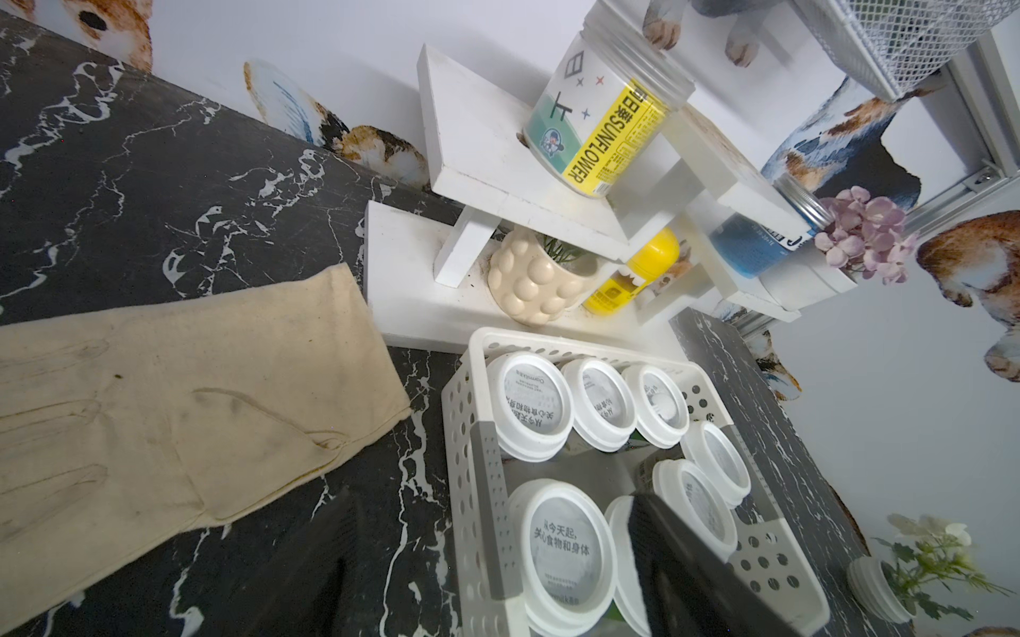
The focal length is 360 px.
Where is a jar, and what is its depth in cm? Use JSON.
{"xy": [618, 87], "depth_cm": 21.5}
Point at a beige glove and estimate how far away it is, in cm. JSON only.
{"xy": [175, 410], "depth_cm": 18.9}
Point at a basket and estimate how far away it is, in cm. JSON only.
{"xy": [770, 565], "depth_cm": 33.0}
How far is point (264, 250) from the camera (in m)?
0.282
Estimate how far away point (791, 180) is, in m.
0.349
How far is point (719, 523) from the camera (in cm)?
27.1
